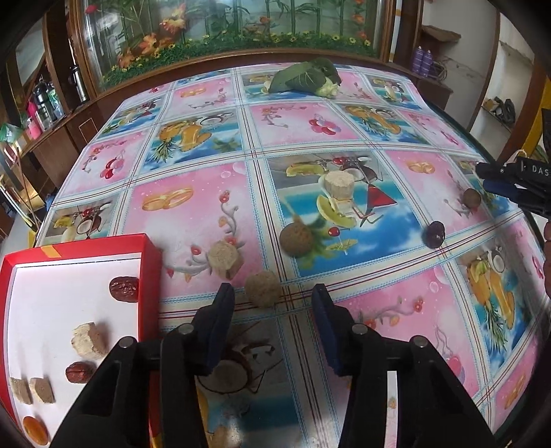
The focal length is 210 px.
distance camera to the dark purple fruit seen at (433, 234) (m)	0.139
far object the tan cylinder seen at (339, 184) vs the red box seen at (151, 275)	tan cylinder
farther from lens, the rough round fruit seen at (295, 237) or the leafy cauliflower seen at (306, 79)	leafy cauliflower
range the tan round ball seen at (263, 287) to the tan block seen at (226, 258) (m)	0.030
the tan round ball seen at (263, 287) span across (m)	0.022
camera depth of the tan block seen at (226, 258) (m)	0.131
